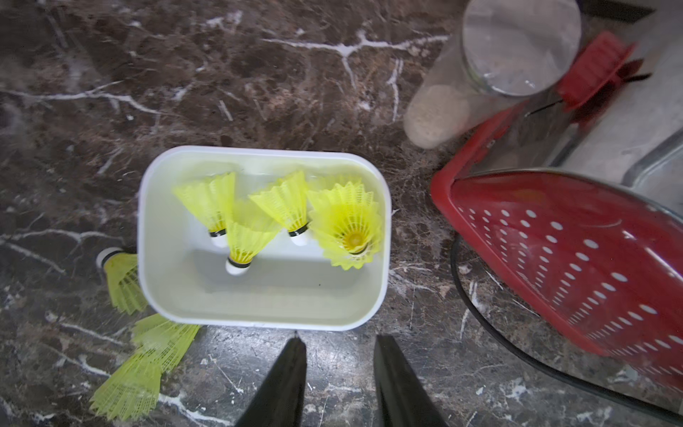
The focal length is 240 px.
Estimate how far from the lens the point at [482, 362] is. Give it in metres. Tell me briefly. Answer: 0.304 m or so.
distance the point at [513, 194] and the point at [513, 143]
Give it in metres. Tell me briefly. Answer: Around 0.058 m.
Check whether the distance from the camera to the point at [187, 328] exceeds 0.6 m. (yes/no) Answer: no
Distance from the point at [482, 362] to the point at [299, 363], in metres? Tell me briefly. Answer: approx 0.323 m
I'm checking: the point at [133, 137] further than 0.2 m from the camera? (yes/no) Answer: yes
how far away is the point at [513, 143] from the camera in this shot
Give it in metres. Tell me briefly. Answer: 0.198 m.
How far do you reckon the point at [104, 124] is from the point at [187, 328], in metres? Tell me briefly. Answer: 0.256 m
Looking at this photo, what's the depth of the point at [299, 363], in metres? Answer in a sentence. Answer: That's 0.082 m.
